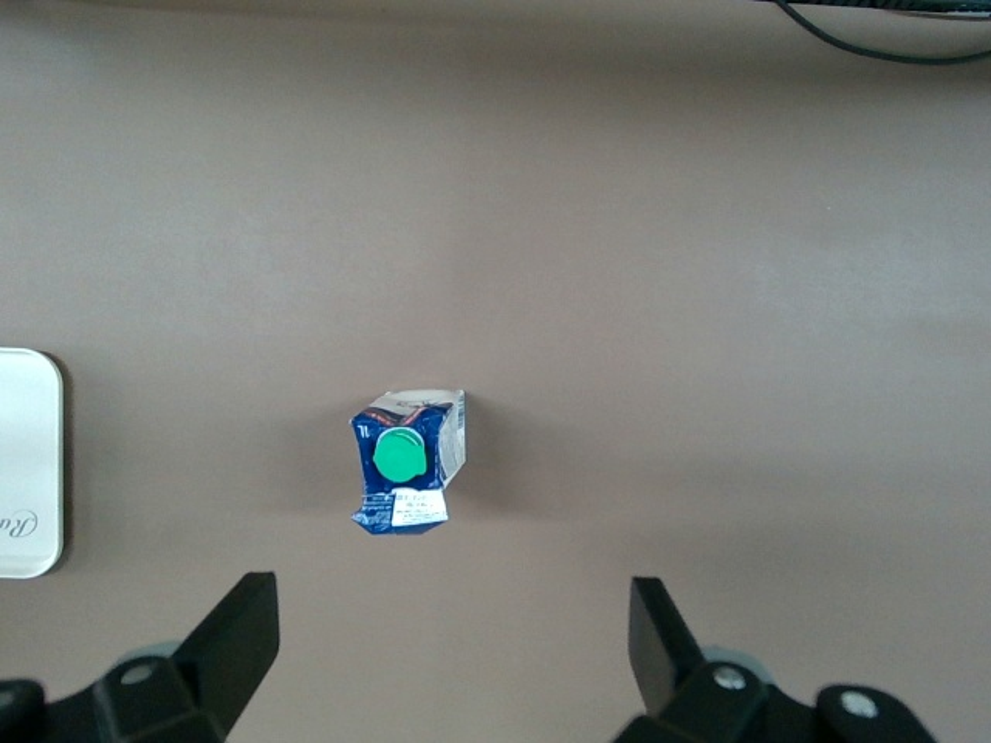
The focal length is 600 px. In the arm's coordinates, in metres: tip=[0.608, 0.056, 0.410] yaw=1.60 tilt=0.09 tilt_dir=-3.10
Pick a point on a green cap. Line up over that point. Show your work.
Green cap: pixel (400, 452)
Spot straight below the gripper: (484, 424)
Gap right in the image ~ -0.050 m
Gap up in the image ~ 0.005 m (measured parallel to the ground, though from here the point appears below the landing spot)
Image right, in the arm's axes = (cos(yaw), sin(yaw)) = (cos(1.60), sin(1.60)) = (-0.029, 1.000)
Image up, in the arm's axes = (-sin(yaw), cos(yaw)) = (-1.000, -0.029)
Move = gap right * image right + gap up * image up = -0.050 * (-0.029, 1.000) + 0.005 * (-1.000, -0.029) = (-0.004, -0.050) m
Target = tip + move = (0.608, 0.056) + (-0.004, -0.050) = (0.604, 0.006) m
Length of the move = sqrt((-0.004)**2 + (-0.050)**2) = 0.050 m
Lined up to begin with (within 0.02 m)? 0.050 >= 0.02, so no
